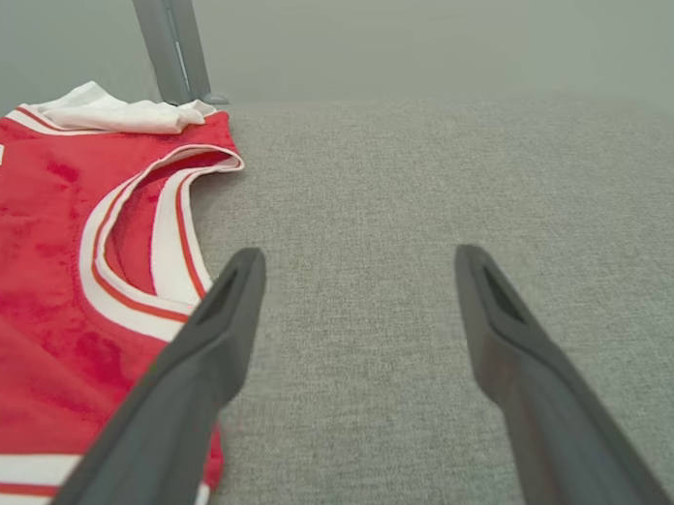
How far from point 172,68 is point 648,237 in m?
0.58

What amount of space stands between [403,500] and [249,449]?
5.4 cm

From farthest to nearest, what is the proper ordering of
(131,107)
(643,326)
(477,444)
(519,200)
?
(131,107)
(519,200)
(643,326)
(477,444)

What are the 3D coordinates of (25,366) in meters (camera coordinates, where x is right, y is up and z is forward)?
(-0.115, -0.042, 0.178)

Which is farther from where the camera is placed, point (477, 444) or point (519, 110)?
point (519, 110)

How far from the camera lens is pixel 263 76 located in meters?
0.64

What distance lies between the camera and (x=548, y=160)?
0.998 ft

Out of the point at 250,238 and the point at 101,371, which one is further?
the point at 250,238

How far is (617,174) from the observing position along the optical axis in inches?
11.56

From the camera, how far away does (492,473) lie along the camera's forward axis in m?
0.16

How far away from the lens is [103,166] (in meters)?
0.28

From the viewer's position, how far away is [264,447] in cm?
16.9

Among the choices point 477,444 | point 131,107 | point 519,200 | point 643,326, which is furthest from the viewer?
point 131,107

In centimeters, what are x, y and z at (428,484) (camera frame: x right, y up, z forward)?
(3.0, -7.7, 16.2)

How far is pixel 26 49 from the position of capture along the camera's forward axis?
588mm

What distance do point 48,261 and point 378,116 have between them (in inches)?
9.24

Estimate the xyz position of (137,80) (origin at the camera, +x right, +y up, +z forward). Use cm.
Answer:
(-27.0, 23.2, 62.8)

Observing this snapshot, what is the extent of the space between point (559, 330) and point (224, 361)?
0.17 meters

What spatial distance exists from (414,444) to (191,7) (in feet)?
1.92

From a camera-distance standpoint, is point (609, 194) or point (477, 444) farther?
point (609, 194)

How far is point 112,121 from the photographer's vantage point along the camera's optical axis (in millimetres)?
317

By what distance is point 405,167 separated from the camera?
29.4 centimetres

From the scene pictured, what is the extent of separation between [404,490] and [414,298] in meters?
0.08
